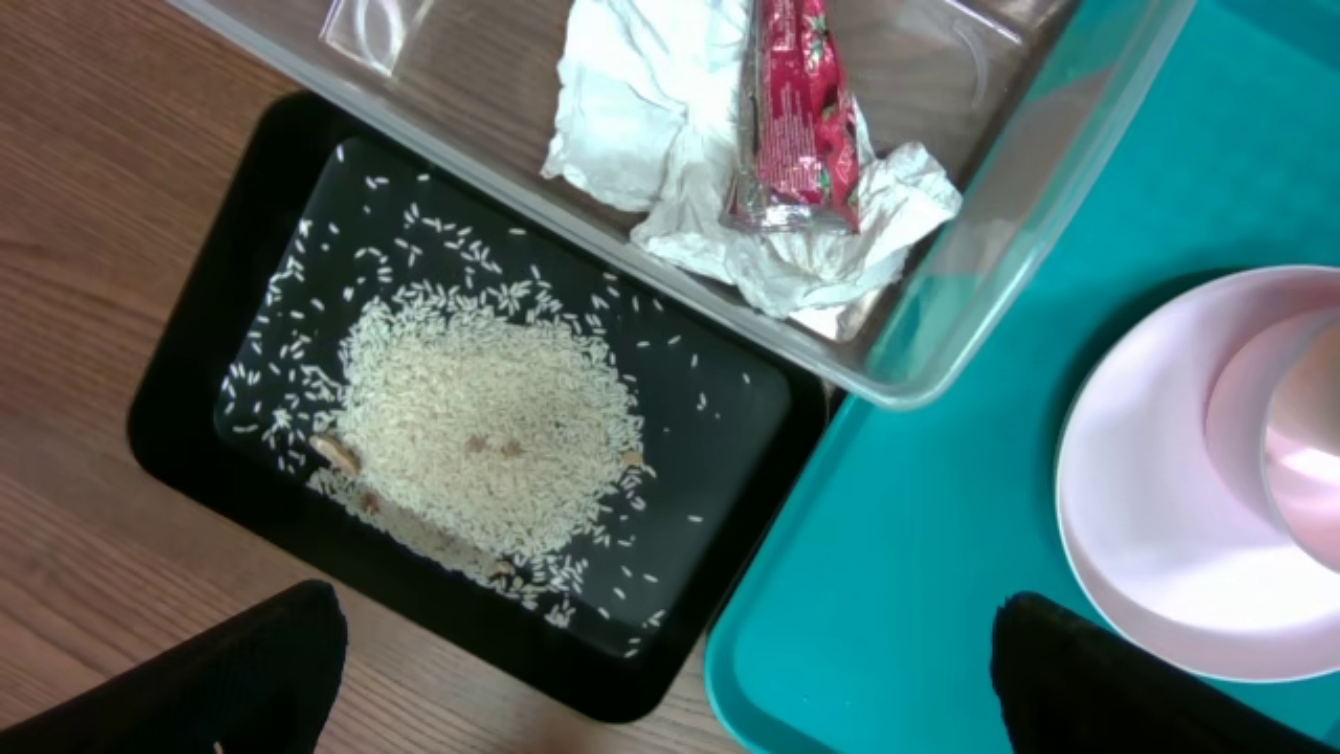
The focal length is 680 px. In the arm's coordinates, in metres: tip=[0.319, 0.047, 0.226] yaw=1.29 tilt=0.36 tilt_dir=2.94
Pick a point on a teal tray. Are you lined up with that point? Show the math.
Teal tray: pixel (913, 535)
Spot straight below the gripper: (686, 405)
Error right in the image ≈ 0.109 m
Error up in the image ≈ -0.061 m
Image right, in the arm's axes = (cos(yaw), sin(yaw)) = (cos(1.29), sin(1.29)) = (0.277, 0.961)
Image up, in the arm's axes = (-sin(yaw), cos(yaw)) = (-0.961, 0.277)
Move = error right × image right + error up × image up = 0.109 × (0.277, 0.961) + (-0.061) × (-0.961, 0.277) = (0.089, 0.088) m
Goal = tip + move = (0.319, 0.047) + (0.089, 0.088) = (0.408, 0.135) m
Distance to move = √(0.089² + 0.088²) = 0.125 m
Lined up (within 0.02 m)? 0.125 ≥ 0.02, so no
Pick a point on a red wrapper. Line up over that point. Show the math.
Red wrapper: pixel (792, 191)
Spot straight below the gripper: (686, 405)
Error right in the image ≈ 0.040 m
Error up in the image ≈ 0.090 m
Image right, in the arm's axes = (cos(yaw), sin(yaw)) = (cos(1.29), sin(1.29)) = (0.277, 0.961)
Image up, in the arm's axes = (-sin(yaw), cos(yaw)) = (-0.961, 0.277)
Move = error right × image right + error up × image up = 0.040 × (0.277, 0.961) + 0.090 × (-0.961, 0.277) = (-0.075, 0.063) m
Goal = tip + move = (0.319, 0.047) + (-0.075, 0.063) = (0.244, 0.110) m
Distance to move = √((-0.075)² + 0.063²) = 0.098 m
Lined up to begin with (within 0.02 m)? 0.098 ≥ 0.02, so no
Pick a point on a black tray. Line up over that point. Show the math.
Black tray: pixel (612, 683)
Spot straight below the gripper: (686, 405)
Error right in the image ≈ -0.035 m
Error up in the image ≈ -0.136 m
Image right, in the arm's axes = (cos(yaw), sin(yaw)) = (cos(1.29), sin(1.29)) = (0.277, 0.961)
Image up, in the arm's axes = (-sin(yaw), cos(yaw)) = (-0.961, 0.277)
Move = error right × image right + error up × image up = -0.035 × (0.277, 0.961) + (-0.136) × (-0.961, 0.277) = (0.121, -0.071) m
Goal = tip + move = (0.319, 0.047) + (0.121, -0.071) = (0.440, -0.024) m
Distance to move = √(0.121² + (-0.071)²) = 0.140 m
Lined up to begin with (within 0.02 m)? 0.140 ≥ 0.02, so no
